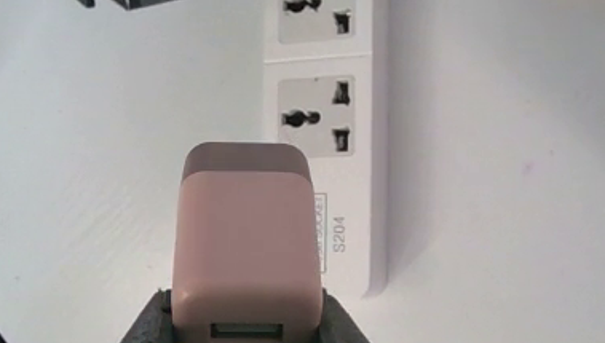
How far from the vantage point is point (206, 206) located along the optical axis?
0.12 m

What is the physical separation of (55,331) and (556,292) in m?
0.25

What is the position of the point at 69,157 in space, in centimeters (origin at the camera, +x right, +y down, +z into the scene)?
(-12.7, -0.8, 36.8)

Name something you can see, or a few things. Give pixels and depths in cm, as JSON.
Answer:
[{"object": "white power strip", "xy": [331, 83], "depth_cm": 30.7}]

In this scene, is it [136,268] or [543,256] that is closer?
[543,256]

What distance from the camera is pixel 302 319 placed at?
0.373 feet

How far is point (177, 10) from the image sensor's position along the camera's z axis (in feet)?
1.16

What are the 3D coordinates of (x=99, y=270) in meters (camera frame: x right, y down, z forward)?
(-0.108, 0.052, 0.356)

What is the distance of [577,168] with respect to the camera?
0.944ft

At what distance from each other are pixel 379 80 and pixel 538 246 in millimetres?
97

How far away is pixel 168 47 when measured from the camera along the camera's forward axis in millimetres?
353

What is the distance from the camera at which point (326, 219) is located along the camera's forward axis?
0.983 ft

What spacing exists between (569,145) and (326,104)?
0.333 ft

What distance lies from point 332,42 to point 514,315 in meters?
0.14

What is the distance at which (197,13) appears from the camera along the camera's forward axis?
13.78 inches

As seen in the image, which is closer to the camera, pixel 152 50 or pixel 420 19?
pixel 420 19

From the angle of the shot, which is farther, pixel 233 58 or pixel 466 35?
pixel 233 58

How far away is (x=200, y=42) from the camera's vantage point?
34.8cm
